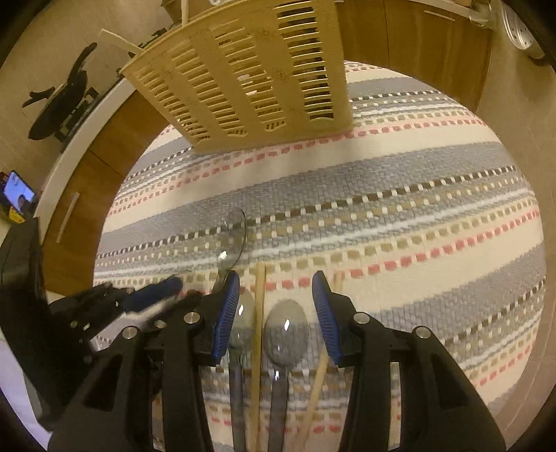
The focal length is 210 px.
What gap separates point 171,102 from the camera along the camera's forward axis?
16.2 cm

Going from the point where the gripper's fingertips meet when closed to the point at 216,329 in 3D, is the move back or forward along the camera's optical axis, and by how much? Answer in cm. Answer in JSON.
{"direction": "back", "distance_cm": 5.3}

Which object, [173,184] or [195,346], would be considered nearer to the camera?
[195,346]

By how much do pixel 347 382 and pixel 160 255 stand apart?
0.710 feet

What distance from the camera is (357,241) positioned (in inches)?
6.07

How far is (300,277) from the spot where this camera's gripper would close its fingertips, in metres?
0.033

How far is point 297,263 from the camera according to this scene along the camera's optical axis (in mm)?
162

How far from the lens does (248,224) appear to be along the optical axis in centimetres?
18.7

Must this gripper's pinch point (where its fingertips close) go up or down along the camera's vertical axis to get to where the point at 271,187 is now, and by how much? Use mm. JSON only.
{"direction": "up", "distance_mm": 72}

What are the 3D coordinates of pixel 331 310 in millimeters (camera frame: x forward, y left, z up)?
(83, -23, -35)

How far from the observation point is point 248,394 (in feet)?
0.435

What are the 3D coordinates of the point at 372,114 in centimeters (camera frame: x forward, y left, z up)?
(19.0, -10.2, 11.9)

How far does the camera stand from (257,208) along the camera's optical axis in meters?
0.191

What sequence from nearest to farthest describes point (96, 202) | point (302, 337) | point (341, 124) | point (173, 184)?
point (302, 337) < point (341, 124) < point (173, 184) < point (96, 202)

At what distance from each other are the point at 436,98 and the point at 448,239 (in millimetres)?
184

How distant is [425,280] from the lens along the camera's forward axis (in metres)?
0.127

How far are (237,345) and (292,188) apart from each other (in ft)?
0.464

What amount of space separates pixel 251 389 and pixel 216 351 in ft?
0.345

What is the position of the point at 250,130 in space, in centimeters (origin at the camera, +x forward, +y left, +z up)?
(19.7, 2.7, 9.5)

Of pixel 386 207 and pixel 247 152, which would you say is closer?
pixel 386 207

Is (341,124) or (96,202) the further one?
(96,202)

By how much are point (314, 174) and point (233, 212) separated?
3.23 inches

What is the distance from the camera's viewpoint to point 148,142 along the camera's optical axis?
20.24 inches

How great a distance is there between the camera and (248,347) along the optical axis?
148mm

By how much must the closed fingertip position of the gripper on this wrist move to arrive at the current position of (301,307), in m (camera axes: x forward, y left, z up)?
(0.020, -0.017, -0.023)

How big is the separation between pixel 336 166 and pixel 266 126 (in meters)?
0.078

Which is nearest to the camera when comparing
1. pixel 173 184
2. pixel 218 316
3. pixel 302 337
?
pixel 218 316
